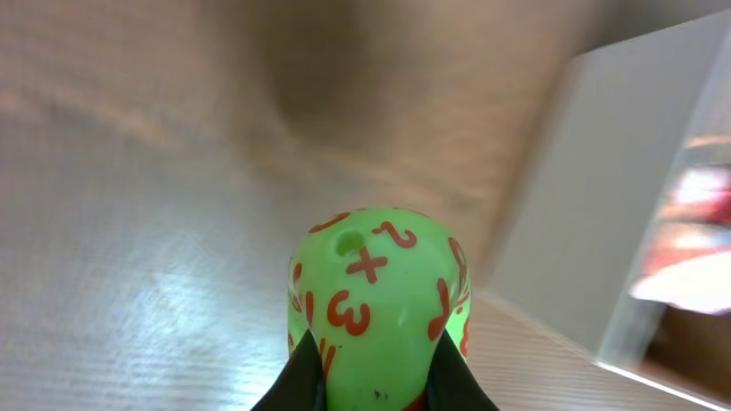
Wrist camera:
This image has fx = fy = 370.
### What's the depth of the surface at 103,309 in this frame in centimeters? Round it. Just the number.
20

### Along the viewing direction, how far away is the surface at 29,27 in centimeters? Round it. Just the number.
17

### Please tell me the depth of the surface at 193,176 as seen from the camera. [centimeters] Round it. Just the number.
20

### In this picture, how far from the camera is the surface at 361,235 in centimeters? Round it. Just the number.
8

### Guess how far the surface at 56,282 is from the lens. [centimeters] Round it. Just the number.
19

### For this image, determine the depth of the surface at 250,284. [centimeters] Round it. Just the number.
22

